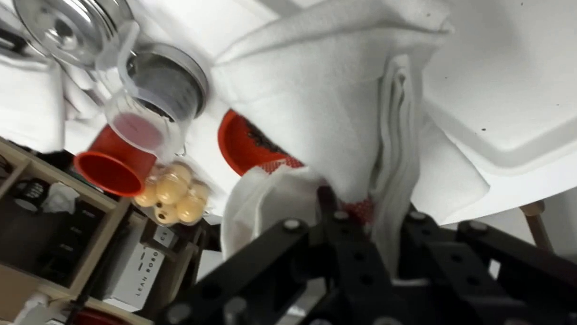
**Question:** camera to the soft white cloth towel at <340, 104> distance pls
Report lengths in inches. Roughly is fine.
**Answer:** 6 in.

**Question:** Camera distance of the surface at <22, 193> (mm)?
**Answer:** 1415 mm.

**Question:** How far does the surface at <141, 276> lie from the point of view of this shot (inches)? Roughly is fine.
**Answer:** 55 in.

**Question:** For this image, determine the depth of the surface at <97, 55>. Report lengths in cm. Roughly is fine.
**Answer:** 35 cm.

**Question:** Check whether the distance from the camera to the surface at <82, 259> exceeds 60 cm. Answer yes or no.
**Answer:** Yes.

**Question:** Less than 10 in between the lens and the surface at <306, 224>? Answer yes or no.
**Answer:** Yes.

